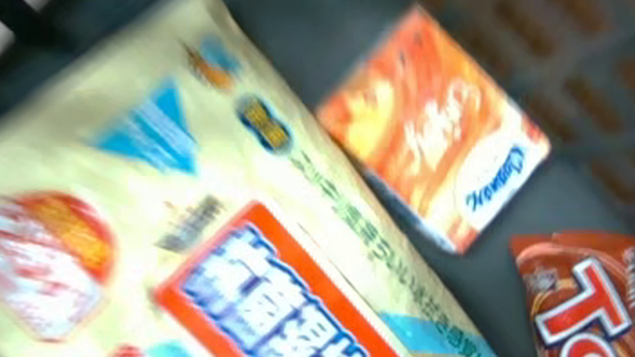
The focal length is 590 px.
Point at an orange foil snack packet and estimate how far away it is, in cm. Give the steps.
Location: (420, 115)
Endpoints: (364, 61), (505, 202)
Size in the image = √((505 − 364)² + (202 − 61)²) = 199 px
True size ≈ 7.2 cm
Distance from the camera = focal length × true size / size in the image = 590 × 7.2 / 199 = 21.3 cm
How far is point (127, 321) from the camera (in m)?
0.165
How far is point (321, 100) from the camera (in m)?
0.225
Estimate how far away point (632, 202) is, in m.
0.226
